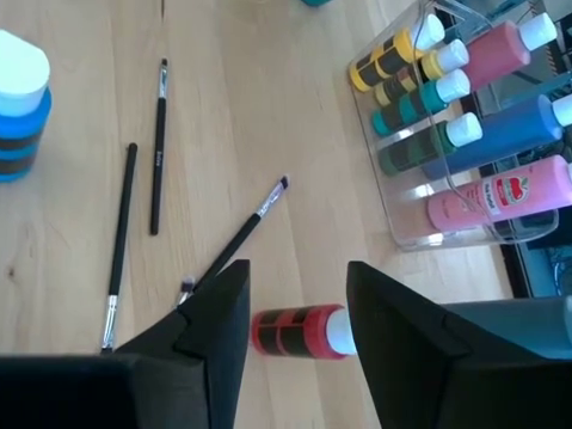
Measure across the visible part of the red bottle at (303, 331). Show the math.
Actual size ≈ 3.0 cm
Edge pixels: (303, 307), (303, 356)
Apparent size = 356 − 307 = 49 px
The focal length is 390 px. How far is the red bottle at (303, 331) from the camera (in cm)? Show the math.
Distance from the camera = focal length × actual size / apparent size = 390 × 3.0 / 49 = 23.9 cm
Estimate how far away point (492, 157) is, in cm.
42.5
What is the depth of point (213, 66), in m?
0.333
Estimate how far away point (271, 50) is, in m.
0.381
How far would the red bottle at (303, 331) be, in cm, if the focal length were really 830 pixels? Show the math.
Distance from the camera = focal length × actual size / apparent size = 830 × 3.0 / 49 = 50.8 cm
